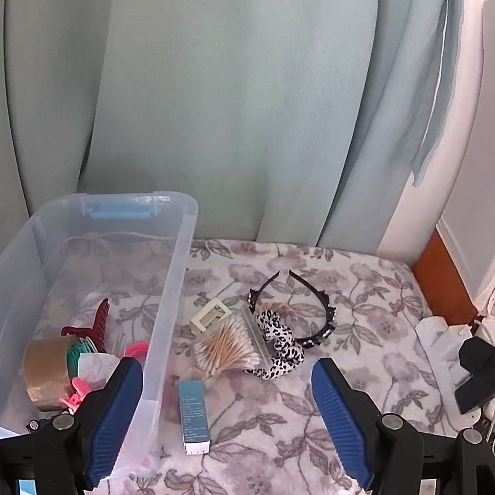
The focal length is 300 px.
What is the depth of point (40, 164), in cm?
34.2
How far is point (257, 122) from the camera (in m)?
0.36
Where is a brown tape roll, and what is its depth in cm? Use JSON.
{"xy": [46, 374], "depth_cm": 25.8}
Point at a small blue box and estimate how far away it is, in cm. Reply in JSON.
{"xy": [193, 416], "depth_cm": 27.4}
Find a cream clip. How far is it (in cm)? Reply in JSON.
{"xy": [211, 319], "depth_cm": 38.9}
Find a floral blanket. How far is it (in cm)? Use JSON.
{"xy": [276, 462], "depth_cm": 27.9}
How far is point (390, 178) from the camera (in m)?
0.40
